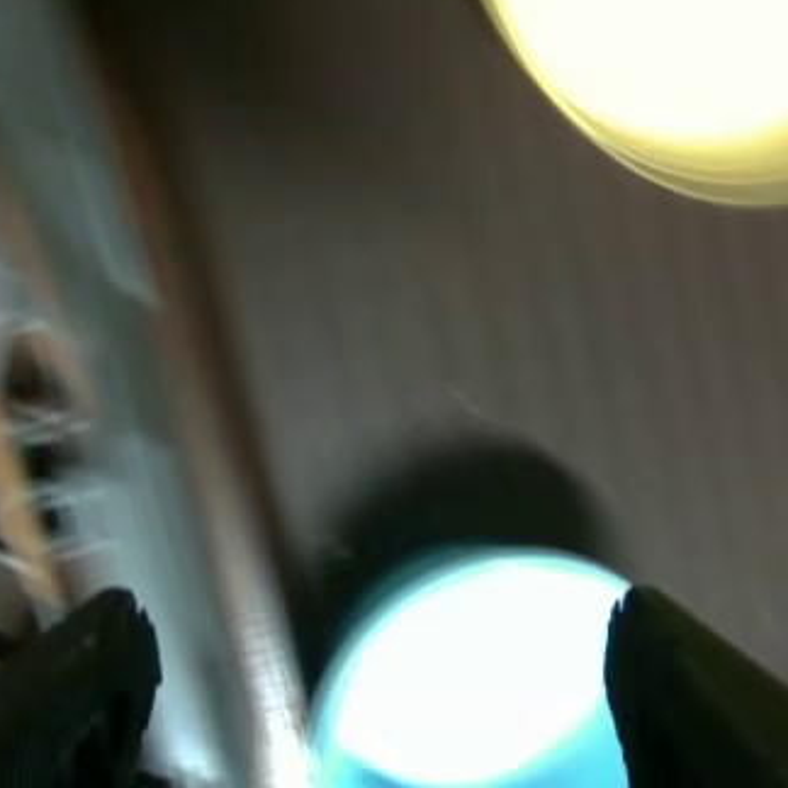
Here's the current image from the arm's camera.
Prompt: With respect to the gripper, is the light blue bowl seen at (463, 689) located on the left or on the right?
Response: From what I can see, right.

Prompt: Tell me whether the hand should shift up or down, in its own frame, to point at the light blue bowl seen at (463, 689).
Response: Shift down.

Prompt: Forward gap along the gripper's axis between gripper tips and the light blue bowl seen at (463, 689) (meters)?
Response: That'd be 0.120 m.

